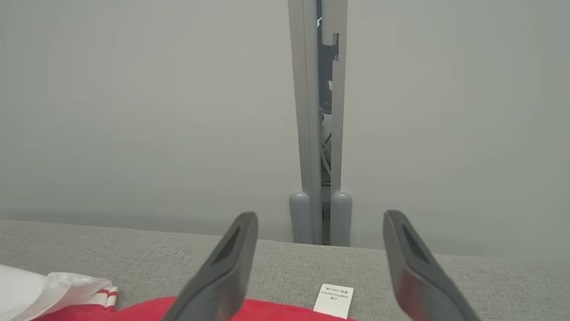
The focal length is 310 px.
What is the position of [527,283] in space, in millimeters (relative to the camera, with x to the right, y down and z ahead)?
(195, 99, 224)

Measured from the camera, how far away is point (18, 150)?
646 mm

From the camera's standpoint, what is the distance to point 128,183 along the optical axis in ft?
2.059

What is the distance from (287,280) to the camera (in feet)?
0.826

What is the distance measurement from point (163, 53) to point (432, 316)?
1.655 ft

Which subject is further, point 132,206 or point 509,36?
point 132,206

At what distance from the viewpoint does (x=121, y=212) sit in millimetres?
665

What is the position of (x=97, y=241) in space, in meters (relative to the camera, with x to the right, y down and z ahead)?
(-0.186, 0.081, 0.323)

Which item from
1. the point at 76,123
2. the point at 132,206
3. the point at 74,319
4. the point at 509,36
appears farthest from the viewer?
the point at 132,206

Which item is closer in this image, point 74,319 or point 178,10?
point 74,319

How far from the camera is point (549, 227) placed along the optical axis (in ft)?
1.562

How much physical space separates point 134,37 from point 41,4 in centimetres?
14.1

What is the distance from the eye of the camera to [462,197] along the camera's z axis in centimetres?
49.3

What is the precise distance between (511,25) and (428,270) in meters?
0.414

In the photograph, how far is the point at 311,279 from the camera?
0.251 metres

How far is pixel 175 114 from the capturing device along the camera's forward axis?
535 mm

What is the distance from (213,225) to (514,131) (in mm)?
547

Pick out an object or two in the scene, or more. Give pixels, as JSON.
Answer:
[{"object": "vertical post", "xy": [311, 97]}]
